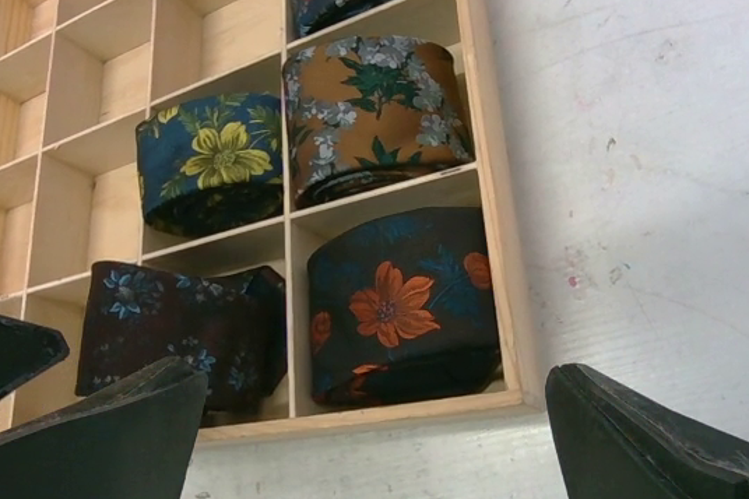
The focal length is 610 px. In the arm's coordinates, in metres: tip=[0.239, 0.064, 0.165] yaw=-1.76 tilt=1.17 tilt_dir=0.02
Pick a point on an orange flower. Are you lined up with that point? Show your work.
Orange flower: pixel (394, 319)
Going straight down, the gripper lands at: (502, 399)
Error right in the image: about -0.041 m
Error up in the image: about 0.035 m
Image right, in the arm's axes = (cos(yaw), sin(yaw)) = (cos(-1.76), sin(-1.76)) = (-0.188, -0.982)
Image up, in the arm's axes = (-sin(yaw), cos(yaw)) = (0.982, -0.188)
Move = error right * image right + error up * image up = -0.041 * (-0.188, -0.982) + 0.035 * (0.982, -0.188) = (0.042, 0.034) m
Target = tip + move = (0.239, 0.064) + (0.042, 0.034) = (0.281, 0.098) m
Distance to move = sqrt(0.042^2 + 0.034^2) = 0.054 m
Lined up (within 0.02 m)? 0.054 >= 0.02, so no
